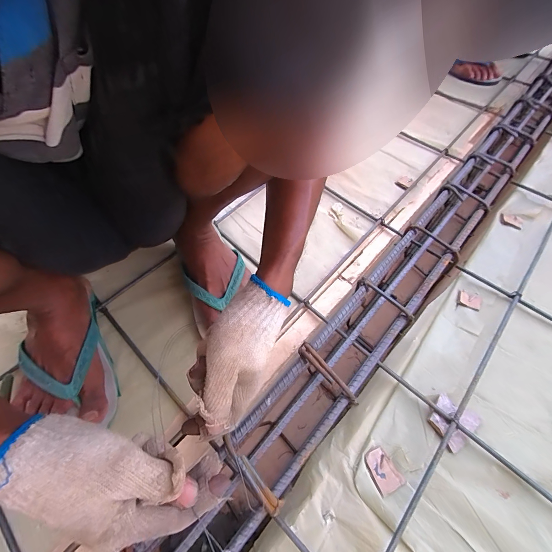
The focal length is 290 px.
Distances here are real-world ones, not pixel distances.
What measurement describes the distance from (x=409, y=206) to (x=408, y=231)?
0.13 metres

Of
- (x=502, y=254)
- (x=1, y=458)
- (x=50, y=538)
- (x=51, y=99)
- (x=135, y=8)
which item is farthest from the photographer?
(x=502, y=254)

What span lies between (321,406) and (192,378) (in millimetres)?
415

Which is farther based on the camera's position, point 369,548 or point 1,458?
point 369,548

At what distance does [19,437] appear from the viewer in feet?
0.68

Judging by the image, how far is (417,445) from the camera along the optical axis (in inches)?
15.13

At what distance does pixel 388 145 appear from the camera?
2.344ft

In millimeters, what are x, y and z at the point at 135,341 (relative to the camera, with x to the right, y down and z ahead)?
(-220, 102, 455)

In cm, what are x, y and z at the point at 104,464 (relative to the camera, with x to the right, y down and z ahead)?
(-12.6, 13.8, 21.3)

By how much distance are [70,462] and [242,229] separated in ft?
1.45

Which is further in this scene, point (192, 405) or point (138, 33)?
point (192, 405)

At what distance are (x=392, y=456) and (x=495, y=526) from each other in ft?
0.40

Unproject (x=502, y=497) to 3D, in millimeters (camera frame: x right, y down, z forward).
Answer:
(273, 267, 350)

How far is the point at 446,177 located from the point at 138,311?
2.289 feet

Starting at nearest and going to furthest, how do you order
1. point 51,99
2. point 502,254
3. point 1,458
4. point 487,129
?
1. point 51,99
2. point 1,458
3. point 502,254
4. point 487,129

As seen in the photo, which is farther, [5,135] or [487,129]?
[487,129]

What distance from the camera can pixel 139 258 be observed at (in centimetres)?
54.0

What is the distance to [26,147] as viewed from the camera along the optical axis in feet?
0.64

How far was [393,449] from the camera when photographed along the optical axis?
0.38 m

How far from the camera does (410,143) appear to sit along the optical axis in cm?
71.4

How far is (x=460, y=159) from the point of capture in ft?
2.22

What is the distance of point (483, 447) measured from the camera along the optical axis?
0.37 m

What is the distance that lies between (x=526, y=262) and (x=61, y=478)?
0.70 m
